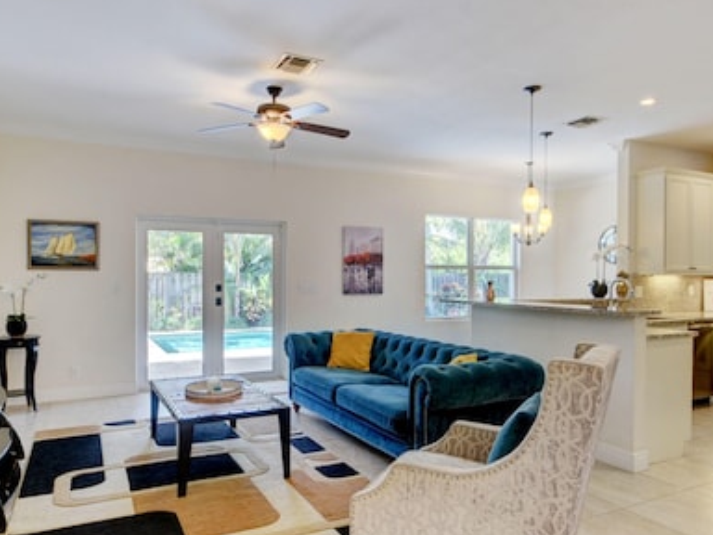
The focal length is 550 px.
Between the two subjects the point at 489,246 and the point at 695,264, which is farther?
the point at 489,246

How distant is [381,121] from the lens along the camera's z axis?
5327mm

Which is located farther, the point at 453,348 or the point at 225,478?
the point at 453,348

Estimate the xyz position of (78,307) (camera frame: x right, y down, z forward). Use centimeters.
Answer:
(-291, 41, 572)

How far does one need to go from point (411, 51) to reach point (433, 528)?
9.20 feet

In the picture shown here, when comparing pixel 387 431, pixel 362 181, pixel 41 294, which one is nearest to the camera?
pixel 387 431

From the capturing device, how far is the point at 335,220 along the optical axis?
7.16 metres

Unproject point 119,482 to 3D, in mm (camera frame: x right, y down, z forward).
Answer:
(-1503, 1354, 3524)

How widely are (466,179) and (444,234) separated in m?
0.90

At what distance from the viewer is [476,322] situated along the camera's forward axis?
5.24 metres

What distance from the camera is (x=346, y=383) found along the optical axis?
4.45m

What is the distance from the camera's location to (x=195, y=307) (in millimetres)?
6385

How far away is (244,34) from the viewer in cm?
327

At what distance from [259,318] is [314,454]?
2.90 m

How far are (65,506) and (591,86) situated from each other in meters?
4.57

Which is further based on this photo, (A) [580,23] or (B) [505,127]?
(B) [505,127]

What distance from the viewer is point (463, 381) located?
3.61 metres

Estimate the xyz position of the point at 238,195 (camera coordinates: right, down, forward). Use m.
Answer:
(-1.42, -0.86, 6.55)

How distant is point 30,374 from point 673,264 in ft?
21.7

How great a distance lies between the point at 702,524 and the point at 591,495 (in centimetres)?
57

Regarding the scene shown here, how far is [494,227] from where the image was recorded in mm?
8581

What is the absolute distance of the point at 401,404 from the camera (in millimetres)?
3788

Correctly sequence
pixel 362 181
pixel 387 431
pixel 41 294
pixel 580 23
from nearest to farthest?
pixel 580 23 < pixel 387 431 < pixel 41 294 < pixel 362 181
